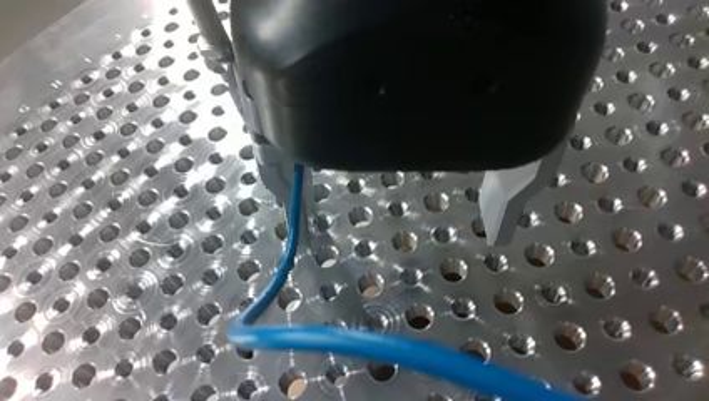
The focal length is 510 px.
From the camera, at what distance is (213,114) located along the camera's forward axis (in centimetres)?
23.0

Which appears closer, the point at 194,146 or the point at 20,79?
the point at 194,146

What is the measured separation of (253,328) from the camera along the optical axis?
16.9 cm

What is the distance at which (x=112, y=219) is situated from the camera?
0.205 m

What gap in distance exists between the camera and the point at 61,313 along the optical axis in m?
0.185

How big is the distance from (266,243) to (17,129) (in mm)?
152

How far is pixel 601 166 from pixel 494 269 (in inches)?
2.19

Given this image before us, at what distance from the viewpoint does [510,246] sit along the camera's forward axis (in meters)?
0.171

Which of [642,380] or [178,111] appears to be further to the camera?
[178,111]

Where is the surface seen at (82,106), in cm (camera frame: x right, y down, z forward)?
(-13.4, -5.3, 24.7)

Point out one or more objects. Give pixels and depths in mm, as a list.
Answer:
- perforated table (126, 268): 191 mm

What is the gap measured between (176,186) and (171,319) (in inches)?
2.34

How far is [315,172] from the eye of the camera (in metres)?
0.201

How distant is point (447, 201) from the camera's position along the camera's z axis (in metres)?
0.185

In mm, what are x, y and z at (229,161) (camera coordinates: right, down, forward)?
(-55, -23, 213)

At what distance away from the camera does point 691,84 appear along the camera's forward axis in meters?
0.196

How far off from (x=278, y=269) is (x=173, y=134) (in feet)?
0.298

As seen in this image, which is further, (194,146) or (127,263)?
(194,146)
